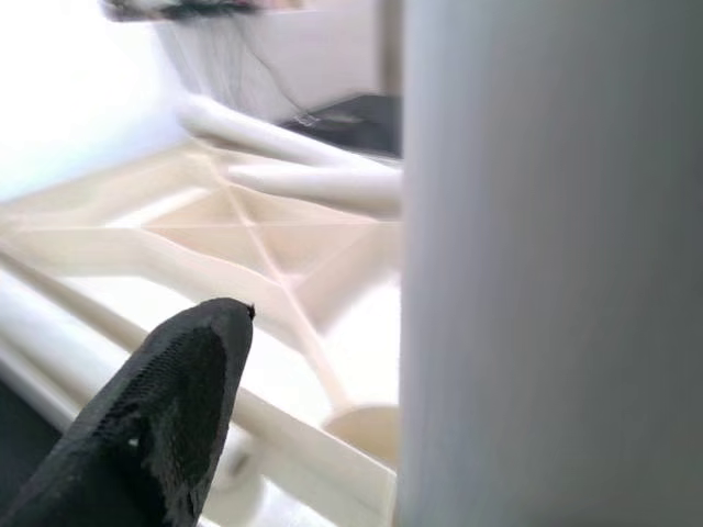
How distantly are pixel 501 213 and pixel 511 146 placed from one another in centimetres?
1.3

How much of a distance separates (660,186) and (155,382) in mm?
72

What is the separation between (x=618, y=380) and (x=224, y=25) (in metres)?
0.84

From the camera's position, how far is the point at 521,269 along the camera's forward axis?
0.06 metres

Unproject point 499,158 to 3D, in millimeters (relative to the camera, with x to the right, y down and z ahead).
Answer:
(29, -20, 87)

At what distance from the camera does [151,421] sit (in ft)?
0.20

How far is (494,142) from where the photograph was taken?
0.09 metres

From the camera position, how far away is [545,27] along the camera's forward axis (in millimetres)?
80

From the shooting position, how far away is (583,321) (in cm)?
6.2

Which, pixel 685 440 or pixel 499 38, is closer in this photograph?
pixel 685 440

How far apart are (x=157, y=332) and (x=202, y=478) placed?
26 millimetres

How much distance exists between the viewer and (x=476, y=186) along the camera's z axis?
0.298 ft

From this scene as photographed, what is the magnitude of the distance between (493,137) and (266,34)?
888mm

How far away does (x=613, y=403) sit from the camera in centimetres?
6.2

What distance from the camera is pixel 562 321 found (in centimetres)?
6.3

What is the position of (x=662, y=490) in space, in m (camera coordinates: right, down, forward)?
(0.049, 0.037, 0.071)

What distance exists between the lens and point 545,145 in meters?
0.08

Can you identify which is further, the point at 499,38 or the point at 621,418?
the point at 499,38

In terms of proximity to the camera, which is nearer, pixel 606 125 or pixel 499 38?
pixel 606 125

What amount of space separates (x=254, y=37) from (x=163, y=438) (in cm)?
92.1

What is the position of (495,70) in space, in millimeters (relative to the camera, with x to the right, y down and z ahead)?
(28, -37, 86)
